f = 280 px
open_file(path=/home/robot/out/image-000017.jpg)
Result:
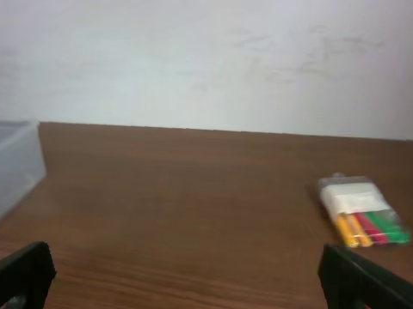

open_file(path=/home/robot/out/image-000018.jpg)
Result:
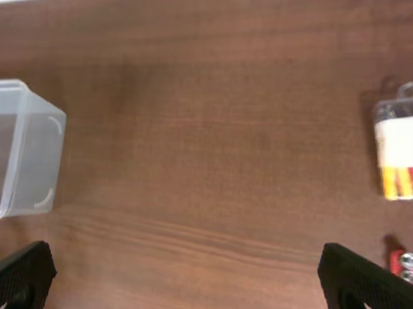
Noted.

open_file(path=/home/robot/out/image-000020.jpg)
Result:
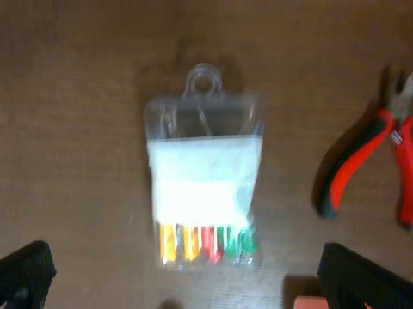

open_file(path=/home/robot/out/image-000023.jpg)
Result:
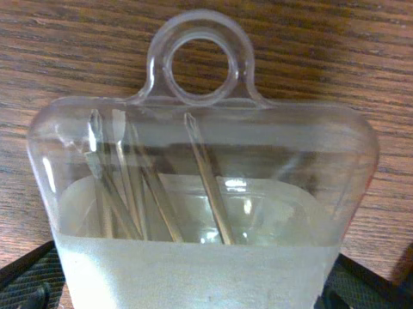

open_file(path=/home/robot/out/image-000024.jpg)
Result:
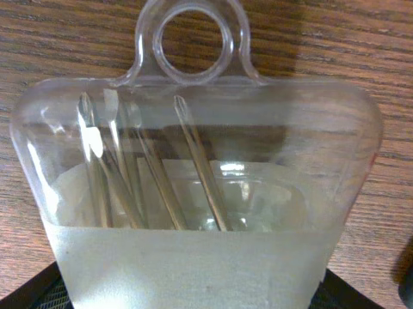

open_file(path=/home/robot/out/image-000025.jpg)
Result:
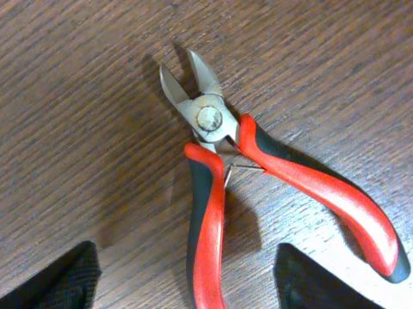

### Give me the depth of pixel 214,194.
About 0.090 m from the camera.

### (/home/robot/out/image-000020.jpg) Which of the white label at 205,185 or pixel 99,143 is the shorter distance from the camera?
Closer: the white label at 205,185

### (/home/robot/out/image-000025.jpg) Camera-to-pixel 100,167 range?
0.097 m or so.

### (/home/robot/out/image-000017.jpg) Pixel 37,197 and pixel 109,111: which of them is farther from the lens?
Pixel 109,111, I'd say.

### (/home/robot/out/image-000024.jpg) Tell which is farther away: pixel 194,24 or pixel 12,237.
Pixel 12,237 is the more distant one.

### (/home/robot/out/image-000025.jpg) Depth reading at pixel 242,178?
Around 0.103 m.

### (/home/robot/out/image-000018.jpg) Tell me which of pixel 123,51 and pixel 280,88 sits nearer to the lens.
Pixel 280,88 sits closer.

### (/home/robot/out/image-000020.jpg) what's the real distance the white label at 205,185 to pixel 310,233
They're about 0.101 m apart.

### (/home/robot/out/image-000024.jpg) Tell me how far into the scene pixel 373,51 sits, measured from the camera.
Somewhere near 0.079 m.

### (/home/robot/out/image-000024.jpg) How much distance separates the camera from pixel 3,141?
It's 0.080 m away.

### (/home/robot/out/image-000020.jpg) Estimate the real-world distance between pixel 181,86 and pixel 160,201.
Just about 0.078 m.

